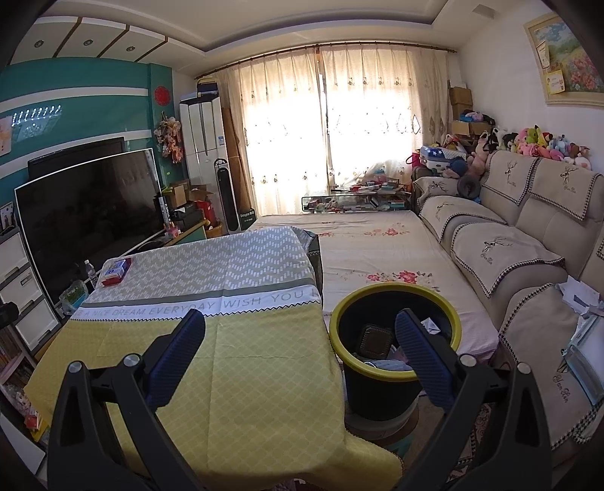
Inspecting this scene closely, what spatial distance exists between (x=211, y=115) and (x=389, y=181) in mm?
2307

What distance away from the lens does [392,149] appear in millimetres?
2536

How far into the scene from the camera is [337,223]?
225.2 cm

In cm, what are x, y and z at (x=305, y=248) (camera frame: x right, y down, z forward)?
(1.7, 0.4, 65.5)

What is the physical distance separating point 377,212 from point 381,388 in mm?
2343

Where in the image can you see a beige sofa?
(521, 257)

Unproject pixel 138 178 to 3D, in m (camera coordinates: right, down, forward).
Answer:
(-1.500, -0.633, 1.712)

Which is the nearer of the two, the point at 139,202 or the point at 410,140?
the point at 139,202

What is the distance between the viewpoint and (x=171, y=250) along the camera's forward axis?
595 millimetres

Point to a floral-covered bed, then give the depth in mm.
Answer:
[373,241], 1781 mm

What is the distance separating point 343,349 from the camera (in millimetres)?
320

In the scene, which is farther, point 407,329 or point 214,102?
point 214,102

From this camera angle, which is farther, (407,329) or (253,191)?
(253,191)

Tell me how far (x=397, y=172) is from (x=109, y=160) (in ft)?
10.12

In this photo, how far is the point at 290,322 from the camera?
1.094ft

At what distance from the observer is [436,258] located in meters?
1.40

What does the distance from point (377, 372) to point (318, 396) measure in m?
0.10

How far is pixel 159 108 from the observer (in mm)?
1977

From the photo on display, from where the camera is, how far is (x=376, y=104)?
2.32m
